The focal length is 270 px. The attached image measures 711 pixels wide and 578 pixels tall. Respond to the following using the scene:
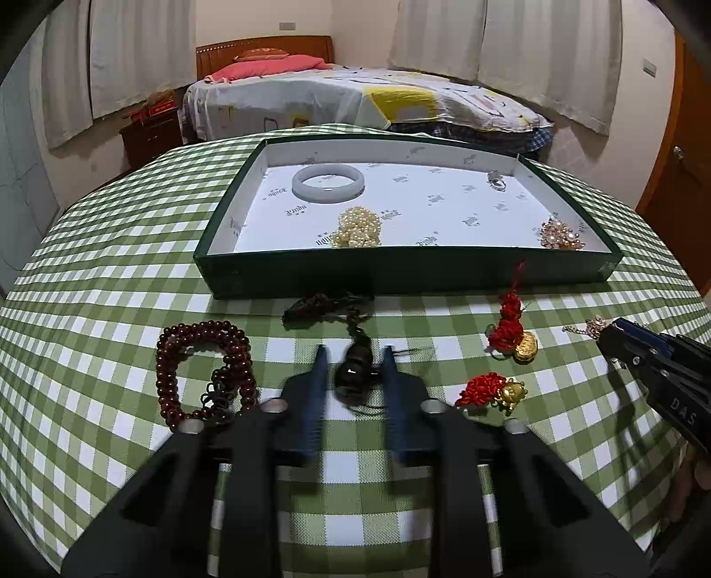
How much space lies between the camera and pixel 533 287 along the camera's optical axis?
171 mm

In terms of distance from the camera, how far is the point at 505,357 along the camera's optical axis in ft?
0.43

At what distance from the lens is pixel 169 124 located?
135.3 cm

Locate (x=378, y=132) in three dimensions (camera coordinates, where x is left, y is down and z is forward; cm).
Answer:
(-4.1, -28.4, 44.6)

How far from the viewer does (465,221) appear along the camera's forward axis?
0.725 feet

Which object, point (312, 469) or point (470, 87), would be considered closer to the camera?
point (312, 469)

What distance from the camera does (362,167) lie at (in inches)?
11.30

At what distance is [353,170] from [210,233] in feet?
0.54

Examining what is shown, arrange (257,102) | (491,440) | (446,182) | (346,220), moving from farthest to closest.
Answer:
(257,102), (446,182), (346,220), (491,440)

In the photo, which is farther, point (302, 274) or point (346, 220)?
point (346, 220)

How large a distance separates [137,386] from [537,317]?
9.74 inches

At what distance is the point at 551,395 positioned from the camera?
0.375 ft

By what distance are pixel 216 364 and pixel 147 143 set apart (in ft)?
6.94

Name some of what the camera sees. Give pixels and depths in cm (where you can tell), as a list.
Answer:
- pale jade bangle [329,187]
- green tray [400,276]: 14.9 cm
- dark bead pendant [353,369]: 11.2 cm
- dark red bead bracelet [205,369]
- ring [497,181]

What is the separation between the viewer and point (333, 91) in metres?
0.49

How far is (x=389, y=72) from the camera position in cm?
143.3

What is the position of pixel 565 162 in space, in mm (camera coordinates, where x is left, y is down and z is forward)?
(-1283, -757, 1178)

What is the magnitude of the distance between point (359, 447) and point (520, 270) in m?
0.14
